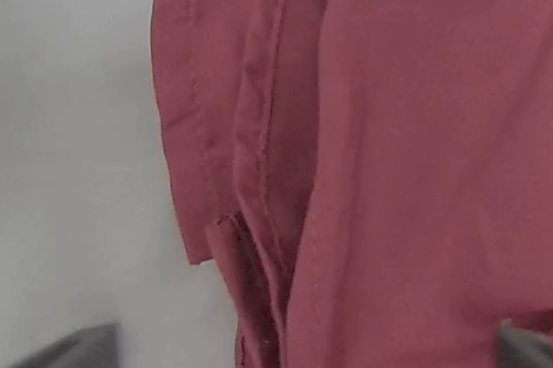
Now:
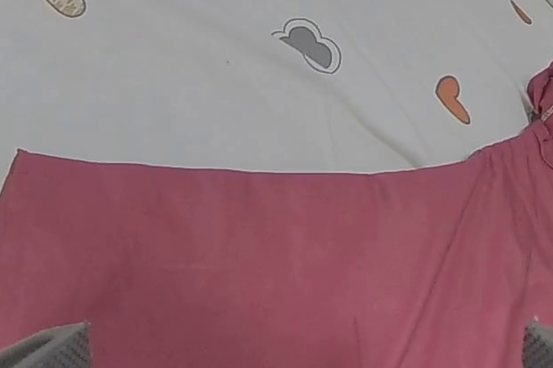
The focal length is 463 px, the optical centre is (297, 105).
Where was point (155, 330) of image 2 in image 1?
out of view
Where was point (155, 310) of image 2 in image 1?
out of view
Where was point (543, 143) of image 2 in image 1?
out of view
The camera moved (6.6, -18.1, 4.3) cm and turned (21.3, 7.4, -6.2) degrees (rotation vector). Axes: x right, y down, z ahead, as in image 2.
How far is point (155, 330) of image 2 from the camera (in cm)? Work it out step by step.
In image 1: out of view, so can't triangulate
Estimated depth ≈ 15.8 cm
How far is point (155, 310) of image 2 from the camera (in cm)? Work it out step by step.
In image 1: out of view, so can't triangulate
Estimated depth ≈ 16.3 cm
